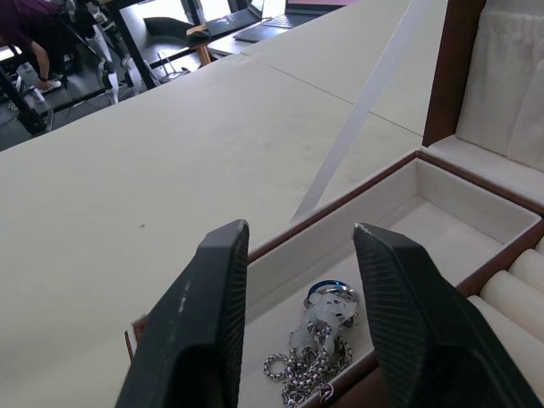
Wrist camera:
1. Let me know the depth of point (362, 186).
~16.8 centimetres
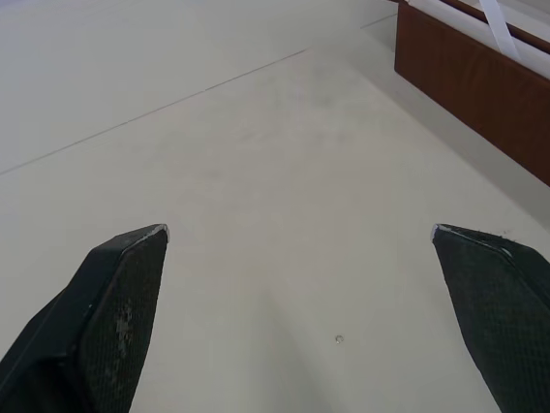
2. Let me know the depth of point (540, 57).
~17.5 centimetres
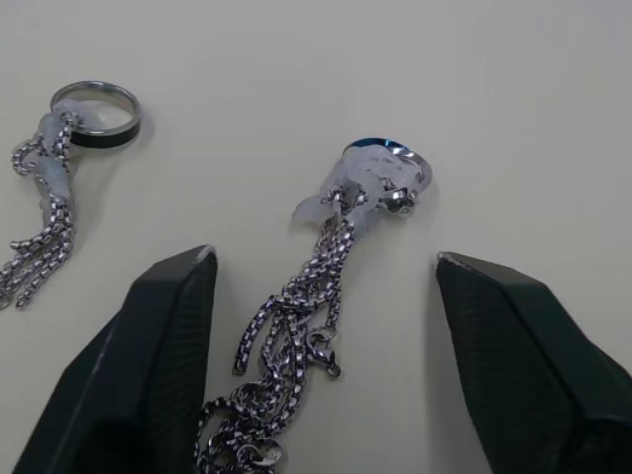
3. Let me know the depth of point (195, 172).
~11.6 centimetres
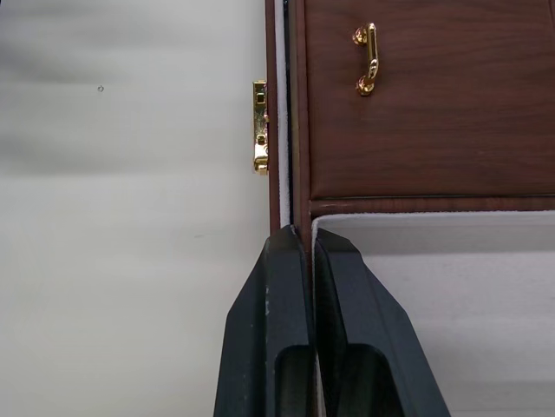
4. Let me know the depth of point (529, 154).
~9.1 centimetres
